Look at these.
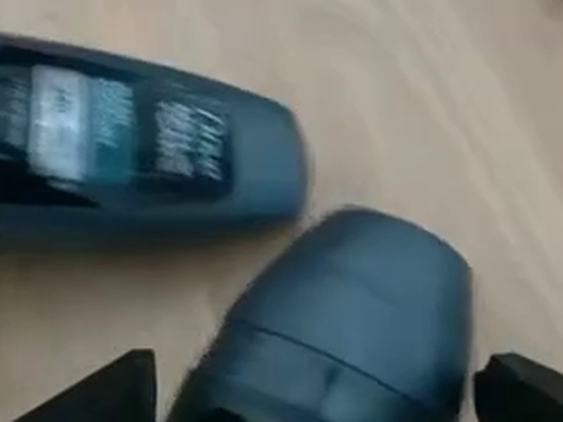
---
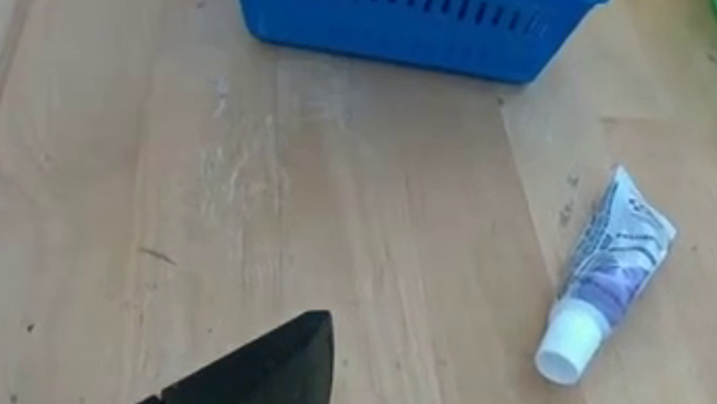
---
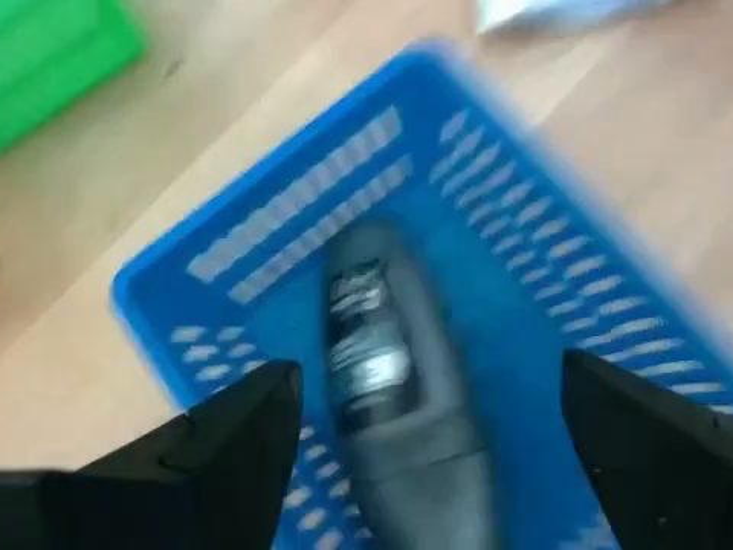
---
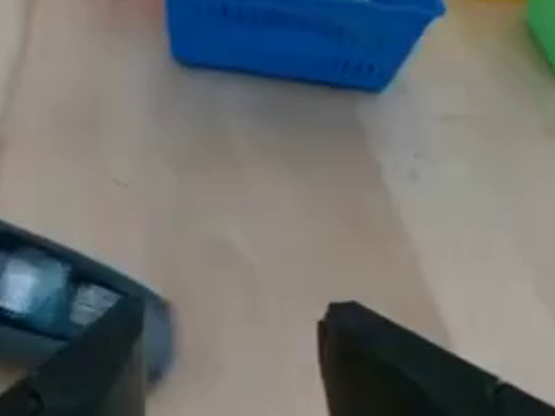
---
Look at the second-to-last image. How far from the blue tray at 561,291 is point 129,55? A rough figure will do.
0.20 metres
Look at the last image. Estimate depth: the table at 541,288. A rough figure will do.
0.31 metres
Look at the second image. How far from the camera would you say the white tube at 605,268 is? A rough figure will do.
0.22 metres
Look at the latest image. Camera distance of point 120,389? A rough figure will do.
0.08 metres
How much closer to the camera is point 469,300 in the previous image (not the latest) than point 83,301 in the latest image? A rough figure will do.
0.04 metres
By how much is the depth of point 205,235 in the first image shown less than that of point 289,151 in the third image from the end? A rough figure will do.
0.11 metres
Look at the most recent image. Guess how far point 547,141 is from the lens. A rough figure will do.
0.40 metres
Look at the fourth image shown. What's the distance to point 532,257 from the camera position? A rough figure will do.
0.33 metres
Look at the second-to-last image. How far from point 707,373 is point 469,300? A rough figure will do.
0.08 metres
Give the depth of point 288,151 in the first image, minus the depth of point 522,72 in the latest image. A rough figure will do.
-0.31 metres
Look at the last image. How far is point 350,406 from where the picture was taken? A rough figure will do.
0.10 metres
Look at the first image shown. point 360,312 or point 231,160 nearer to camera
point 360,312
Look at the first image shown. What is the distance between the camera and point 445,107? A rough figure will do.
0.18 metres
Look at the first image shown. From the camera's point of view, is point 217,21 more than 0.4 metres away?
no
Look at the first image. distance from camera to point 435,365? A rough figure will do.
0.10 metres
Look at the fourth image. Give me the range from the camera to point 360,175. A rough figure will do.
0.35 metres
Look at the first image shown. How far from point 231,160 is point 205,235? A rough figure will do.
0.02 metres
